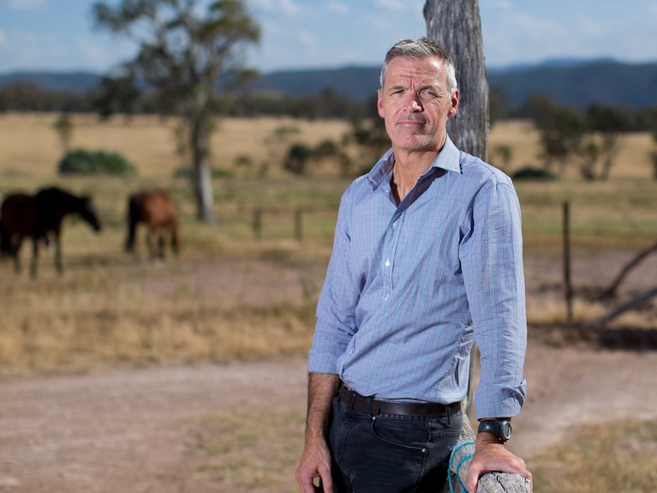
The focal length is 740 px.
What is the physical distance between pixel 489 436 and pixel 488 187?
65cm

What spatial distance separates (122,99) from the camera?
74.0 feet

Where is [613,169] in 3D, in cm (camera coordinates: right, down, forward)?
(2153, -582, 5648)

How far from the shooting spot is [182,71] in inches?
883

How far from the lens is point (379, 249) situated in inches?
86.6

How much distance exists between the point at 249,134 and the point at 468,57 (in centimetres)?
7493

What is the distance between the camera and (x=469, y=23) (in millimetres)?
3178

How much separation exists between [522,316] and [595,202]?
97.5 ft

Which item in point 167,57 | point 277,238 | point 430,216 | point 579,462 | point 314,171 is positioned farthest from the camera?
point 314,171

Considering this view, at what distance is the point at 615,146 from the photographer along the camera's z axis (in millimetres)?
51732

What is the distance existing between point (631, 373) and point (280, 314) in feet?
12.3

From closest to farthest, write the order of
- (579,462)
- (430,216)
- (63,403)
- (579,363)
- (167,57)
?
(430,216) → (579,462) → (63,403) → (579,363) → (167,57)

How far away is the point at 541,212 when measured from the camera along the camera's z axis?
2668 centimetres

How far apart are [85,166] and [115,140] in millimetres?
23493

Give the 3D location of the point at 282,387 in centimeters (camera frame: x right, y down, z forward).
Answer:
(-40, 123, 647)

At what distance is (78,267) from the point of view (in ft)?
46.0

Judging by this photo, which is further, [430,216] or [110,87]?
[110,87]

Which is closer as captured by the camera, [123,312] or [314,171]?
[123,312]

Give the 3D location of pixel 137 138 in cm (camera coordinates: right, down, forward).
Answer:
(-1830, -1034, 7079)

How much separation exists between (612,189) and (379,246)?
36868mm

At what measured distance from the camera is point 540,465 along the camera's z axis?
4533mm

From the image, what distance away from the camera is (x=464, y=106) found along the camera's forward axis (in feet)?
10.5
